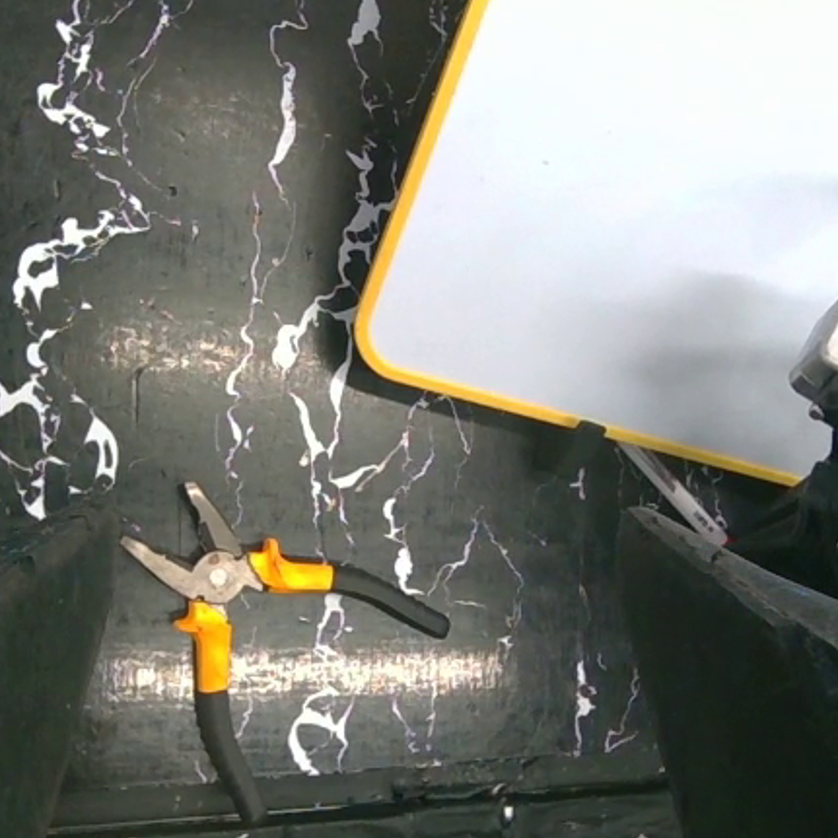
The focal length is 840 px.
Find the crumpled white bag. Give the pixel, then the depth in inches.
Not in view

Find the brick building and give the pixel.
Not visible

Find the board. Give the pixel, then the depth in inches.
[811, 162], 13.6 inches

